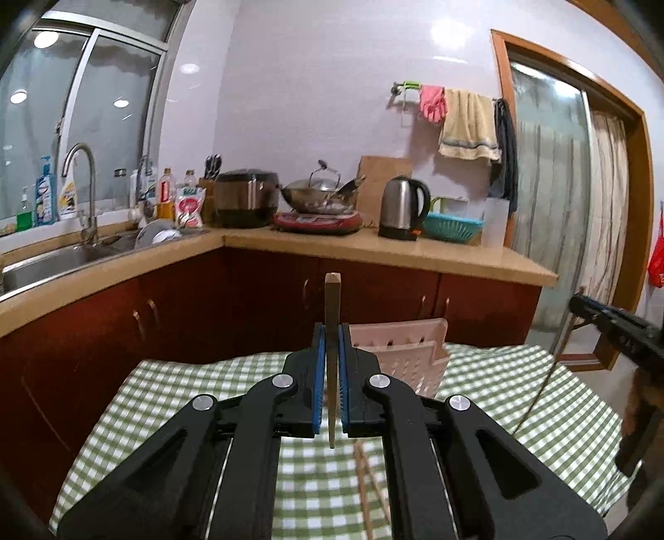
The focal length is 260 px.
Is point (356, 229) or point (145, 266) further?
point (356, 229)

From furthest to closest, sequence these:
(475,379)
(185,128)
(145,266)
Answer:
(185,128)
(145,266)
(475,379)

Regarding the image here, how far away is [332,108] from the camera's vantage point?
46.54 inches

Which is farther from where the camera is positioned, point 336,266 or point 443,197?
point 443,197

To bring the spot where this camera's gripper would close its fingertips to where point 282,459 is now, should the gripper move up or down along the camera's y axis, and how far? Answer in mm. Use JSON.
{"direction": "down", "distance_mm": 231}

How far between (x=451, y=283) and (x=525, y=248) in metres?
1.099

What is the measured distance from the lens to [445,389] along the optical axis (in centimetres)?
43.1

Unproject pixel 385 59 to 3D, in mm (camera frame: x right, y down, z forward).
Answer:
(287, -1135, 1028)

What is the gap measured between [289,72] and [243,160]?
2.017 ft

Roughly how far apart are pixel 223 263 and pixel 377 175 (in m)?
0.815

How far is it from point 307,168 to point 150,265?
3.243 ft

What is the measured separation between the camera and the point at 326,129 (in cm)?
122.1

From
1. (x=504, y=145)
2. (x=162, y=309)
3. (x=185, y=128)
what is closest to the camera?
(x=162, y=309)

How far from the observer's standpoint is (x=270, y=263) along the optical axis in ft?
2.745

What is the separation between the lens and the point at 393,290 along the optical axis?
0.752m

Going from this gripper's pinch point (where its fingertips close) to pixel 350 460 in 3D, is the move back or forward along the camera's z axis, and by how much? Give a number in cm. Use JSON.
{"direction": "forward", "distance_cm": 15.4}

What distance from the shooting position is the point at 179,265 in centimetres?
66.3

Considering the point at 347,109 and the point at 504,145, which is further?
the point at 347,109

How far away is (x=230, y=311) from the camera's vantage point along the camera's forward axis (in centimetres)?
94.3

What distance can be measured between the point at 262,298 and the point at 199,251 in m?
0.278

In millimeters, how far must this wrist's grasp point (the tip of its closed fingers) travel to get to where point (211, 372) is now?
429

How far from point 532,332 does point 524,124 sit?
1.432 metres

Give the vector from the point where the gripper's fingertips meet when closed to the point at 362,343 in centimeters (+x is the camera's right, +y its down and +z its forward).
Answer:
(4.8, 8.4, 25.9)

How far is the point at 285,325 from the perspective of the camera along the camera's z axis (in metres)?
0.887

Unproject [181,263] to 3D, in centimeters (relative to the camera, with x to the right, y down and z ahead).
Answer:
(-45.2, -1.5, 66.9)

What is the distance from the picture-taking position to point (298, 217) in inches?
36.42

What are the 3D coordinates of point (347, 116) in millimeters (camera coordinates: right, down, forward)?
(81, -798, 1175)
